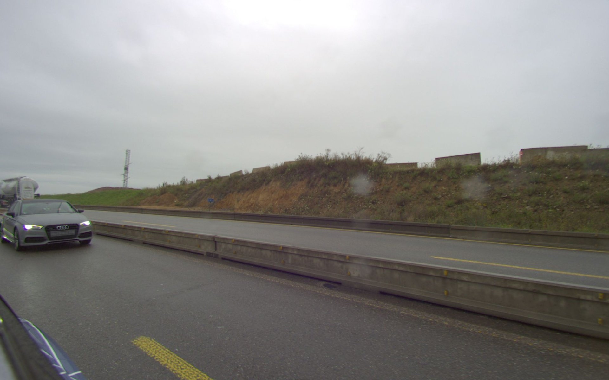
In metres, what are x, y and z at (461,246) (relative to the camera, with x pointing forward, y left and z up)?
(9.01, -4.59, -1.59)

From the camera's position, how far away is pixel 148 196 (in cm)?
4333

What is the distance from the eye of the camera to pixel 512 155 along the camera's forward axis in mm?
17221

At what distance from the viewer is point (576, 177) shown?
14.8 meters

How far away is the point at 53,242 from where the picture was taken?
32.3 ft

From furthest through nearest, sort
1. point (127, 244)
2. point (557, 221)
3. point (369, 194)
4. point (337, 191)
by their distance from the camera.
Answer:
1. point (337, 191)
2. point (369, 194)
3. point (557, 221)
4. point (127, 244)

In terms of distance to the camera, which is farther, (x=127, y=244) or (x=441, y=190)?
(x=441, y=190)

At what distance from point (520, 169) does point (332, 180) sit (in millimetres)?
11229

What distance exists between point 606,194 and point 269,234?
14158 millimetres

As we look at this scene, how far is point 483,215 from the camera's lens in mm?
12767

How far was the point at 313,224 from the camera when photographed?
1486cm

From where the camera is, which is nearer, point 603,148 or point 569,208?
point 569,208

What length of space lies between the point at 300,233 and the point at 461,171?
37.7 ft

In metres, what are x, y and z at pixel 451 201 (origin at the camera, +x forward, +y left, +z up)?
(16.71, -8.02, -0.64)

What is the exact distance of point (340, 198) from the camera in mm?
21062

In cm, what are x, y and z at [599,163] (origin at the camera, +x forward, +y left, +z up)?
(1471, -1391, 115)

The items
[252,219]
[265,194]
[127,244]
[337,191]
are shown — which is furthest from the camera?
[265,194]

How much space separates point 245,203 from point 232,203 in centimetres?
384

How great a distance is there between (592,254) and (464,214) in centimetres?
538

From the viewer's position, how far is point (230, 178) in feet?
125

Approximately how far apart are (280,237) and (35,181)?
41.9 m

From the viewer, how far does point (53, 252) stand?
874 centimetres

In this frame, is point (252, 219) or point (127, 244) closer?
point (127, 244)
